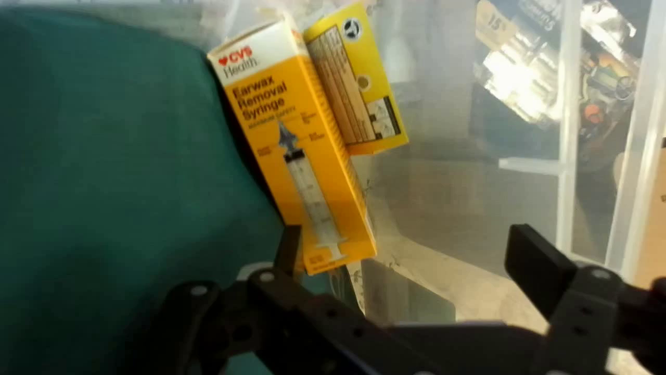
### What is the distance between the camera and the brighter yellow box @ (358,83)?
Approx. 20.6 cm.

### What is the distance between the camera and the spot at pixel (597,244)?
Approx. 17.0 cm.

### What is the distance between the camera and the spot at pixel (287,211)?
Approx. 21.1 cm.

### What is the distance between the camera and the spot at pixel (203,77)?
Approx. 18.1 cm.

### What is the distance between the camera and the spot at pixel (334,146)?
Approx. 19.8 cm.

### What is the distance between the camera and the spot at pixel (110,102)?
Approx. 12.7 cm.

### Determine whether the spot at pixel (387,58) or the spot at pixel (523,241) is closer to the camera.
The spot at pixel (523,241).

